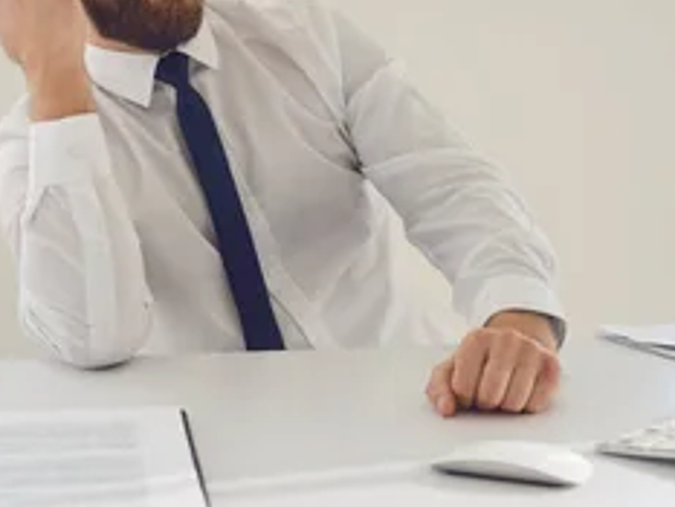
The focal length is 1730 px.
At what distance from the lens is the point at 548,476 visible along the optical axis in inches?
46.3

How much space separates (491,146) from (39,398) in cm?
127

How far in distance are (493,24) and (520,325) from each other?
954mm

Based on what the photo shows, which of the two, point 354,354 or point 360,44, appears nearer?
point 354,354

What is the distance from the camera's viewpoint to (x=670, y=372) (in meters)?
1.58

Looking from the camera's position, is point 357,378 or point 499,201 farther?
point 499,201

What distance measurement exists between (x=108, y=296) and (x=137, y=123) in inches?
15.4

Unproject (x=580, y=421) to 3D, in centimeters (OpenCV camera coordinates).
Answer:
(19, 13, 138)

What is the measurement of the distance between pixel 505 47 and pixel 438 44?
104mm

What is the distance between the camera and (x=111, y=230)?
1727 mm

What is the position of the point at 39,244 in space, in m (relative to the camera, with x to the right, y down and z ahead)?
(-0.30, -0.01, 1.72)

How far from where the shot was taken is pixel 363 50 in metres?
2.12

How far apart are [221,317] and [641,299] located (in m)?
0.93

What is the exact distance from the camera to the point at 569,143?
261 cm

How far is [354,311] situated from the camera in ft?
6.72

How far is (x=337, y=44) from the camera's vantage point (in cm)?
211

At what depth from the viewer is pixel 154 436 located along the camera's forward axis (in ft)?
4.20

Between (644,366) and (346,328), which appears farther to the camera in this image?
(346,328)

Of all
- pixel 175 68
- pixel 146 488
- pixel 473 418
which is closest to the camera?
pixel 146 488

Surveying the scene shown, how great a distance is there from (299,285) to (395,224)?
0.59 m

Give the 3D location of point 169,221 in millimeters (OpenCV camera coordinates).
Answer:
(-187, -35, 1915)

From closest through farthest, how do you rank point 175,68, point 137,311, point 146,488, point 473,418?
point 146,488 → point 473,418 → point 137,311 → point 175,68

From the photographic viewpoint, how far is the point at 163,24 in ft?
6.49
